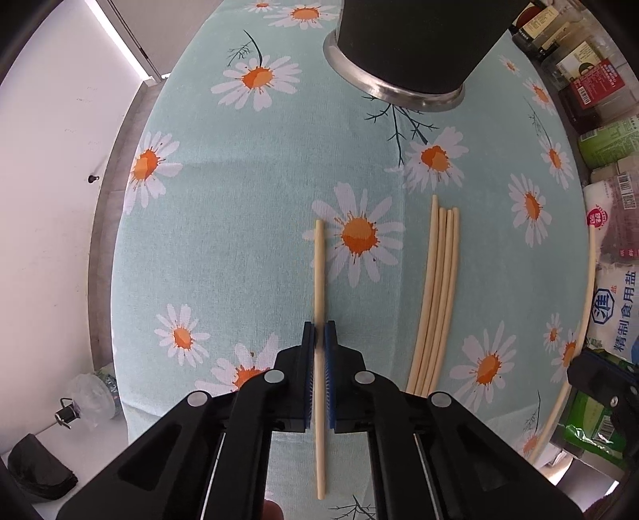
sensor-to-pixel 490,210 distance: 13.9 centimeters
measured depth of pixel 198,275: 12.6 centimeters
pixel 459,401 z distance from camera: 13.4 centimeters
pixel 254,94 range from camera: 13.1 centimeters
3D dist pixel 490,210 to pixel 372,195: 8.9 centimeters
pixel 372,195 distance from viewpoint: 13.3 centimeters
